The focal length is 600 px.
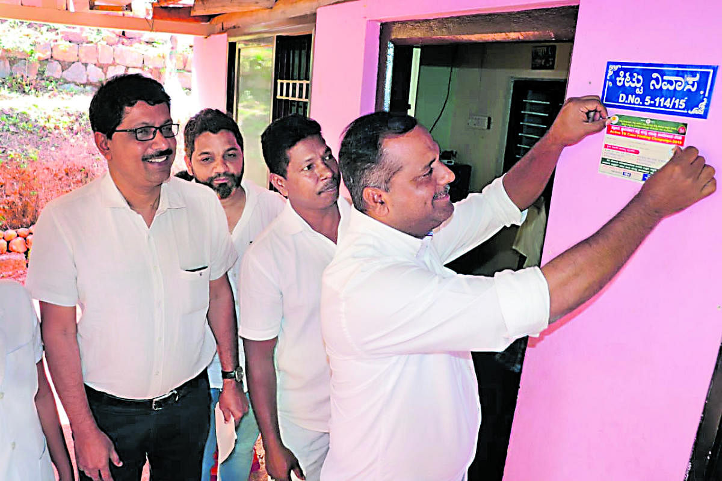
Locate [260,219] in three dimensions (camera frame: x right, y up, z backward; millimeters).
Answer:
(-420, 87, -2514)

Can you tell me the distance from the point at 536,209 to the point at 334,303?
2.95 meters

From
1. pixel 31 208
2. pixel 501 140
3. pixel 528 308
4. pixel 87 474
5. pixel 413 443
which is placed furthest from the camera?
pixel 31 208

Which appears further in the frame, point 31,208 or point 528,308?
point 31,208

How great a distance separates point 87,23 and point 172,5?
70 centimetres

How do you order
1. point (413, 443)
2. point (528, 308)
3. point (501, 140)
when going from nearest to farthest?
point (528, 308), point (413, 443), point (501, 140)

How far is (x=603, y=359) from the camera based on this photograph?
1.81 m

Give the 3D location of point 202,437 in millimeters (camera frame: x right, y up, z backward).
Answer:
(-556, -691, -2113)

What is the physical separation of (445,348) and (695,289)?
2.40ft

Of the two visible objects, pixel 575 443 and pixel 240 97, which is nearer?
pixel 575 443

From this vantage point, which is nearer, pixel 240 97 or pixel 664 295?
pixel 664 295

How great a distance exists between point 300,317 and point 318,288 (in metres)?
0.11

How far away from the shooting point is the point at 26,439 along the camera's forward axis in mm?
1445

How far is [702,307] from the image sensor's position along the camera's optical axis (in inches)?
59.8

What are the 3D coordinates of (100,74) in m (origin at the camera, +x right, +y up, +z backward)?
(-3.43, 2.19, -7.93)

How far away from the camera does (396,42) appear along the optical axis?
2.98 m

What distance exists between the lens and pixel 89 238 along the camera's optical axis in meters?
1.80

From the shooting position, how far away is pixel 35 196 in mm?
7184

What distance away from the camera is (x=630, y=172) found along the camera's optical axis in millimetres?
1663

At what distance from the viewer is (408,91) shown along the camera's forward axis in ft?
10.3

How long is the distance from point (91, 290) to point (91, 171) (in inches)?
264

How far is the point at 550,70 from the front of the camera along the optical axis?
4125 millimetres

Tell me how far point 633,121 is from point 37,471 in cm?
180
